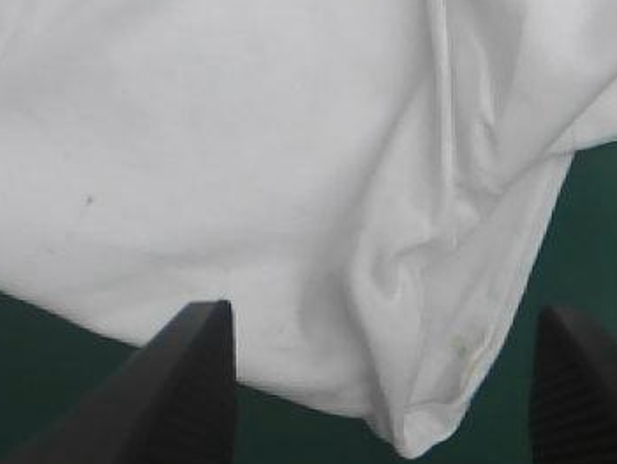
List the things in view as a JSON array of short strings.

["crumpled white cloth", "dark green surface", "two black gripper fingers"]

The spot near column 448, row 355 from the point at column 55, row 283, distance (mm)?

107 mm

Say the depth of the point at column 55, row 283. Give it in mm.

244 mm

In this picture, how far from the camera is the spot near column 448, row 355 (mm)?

228 mm

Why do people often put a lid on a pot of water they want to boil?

A lid keeps the heat in, so the water boils faster.

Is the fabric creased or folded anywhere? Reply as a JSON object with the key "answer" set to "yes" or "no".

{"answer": "yes"}

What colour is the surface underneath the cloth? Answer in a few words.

Dark green

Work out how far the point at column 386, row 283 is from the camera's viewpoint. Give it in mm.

214 mm

